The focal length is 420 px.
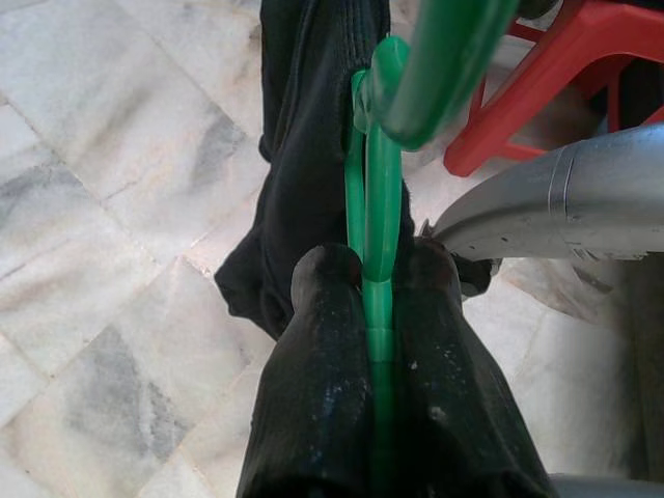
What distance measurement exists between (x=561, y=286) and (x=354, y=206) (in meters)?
0.933

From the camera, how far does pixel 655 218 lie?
0.908 feet

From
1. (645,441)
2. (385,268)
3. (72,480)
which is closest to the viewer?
(385,268)

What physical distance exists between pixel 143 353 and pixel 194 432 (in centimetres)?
16.6

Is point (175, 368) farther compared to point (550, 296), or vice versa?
point (550, 296)

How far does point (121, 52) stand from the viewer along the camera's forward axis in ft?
2.932

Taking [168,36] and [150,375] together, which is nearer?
[150,375]

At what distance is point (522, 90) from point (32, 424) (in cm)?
99.0

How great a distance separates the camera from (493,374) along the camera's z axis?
0.062 meters

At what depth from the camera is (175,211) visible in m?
0.821

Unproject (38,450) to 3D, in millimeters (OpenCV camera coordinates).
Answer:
(-478, 328, 680)

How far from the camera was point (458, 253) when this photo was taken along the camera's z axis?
0.445 metres

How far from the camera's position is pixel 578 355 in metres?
0.861

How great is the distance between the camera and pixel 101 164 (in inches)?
32.46

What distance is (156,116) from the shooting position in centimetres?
86.6

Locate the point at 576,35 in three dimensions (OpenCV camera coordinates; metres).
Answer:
(0.349, -0.305, 0.584)

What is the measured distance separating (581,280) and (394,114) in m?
0.988

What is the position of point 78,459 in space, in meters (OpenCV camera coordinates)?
(-0.417, 0.345, 0.685)

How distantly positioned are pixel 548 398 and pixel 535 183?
2.161 feet

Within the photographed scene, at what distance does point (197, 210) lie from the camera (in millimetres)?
827

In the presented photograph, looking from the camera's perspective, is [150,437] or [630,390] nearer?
[150,437]

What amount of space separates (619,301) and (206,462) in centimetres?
90.1

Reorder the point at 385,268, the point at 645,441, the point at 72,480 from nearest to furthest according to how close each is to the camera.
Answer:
the point at 385,268 < the point at 72,480 < the point at 645,441
